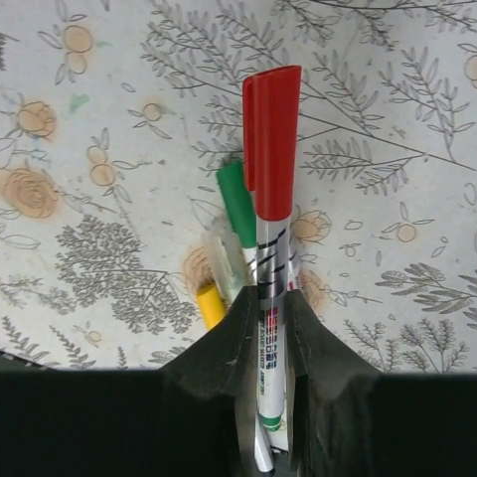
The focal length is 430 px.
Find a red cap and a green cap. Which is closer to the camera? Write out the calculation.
Red cap: at (275, 83), depth ≈ 10.2 cm
Green cap: at (229, 174), depth ≈ 19.5 cm
Compare the depths: 10.2 < 19.5
Closer to the camera: red cap
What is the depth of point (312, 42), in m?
0.18
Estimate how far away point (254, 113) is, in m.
0.11
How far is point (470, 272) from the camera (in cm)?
21.3
